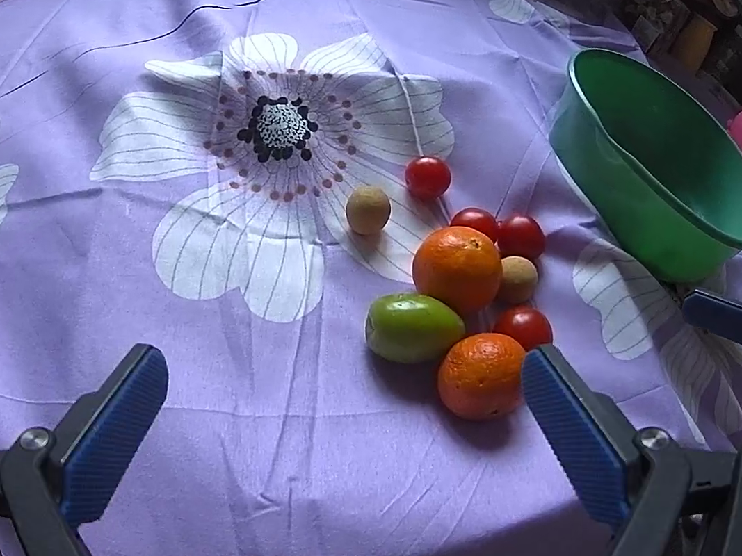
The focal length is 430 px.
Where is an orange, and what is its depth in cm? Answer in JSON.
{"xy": [458, 270], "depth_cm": 19.7}
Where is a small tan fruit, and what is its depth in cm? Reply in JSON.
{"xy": [369, 207], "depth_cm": 23.3}
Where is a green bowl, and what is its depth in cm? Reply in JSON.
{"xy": [635, 144], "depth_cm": 33.5}
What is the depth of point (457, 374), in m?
0.168
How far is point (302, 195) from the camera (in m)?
0.250
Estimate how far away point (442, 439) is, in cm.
16.4
